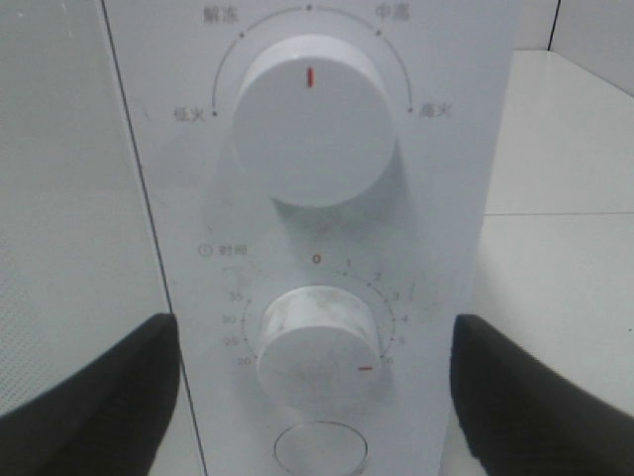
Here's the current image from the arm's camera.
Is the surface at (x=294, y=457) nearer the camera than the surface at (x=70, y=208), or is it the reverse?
surface at (x=70, y=208)
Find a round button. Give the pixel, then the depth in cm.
(x=320, y=450), 20.0 centimetres
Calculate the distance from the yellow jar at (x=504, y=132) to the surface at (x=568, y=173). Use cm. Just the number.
no yellow jar visible
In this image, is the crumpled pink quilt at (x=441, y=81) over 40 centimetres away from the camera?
not visible
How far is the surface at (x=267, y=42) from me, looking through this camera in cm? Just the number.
12.2
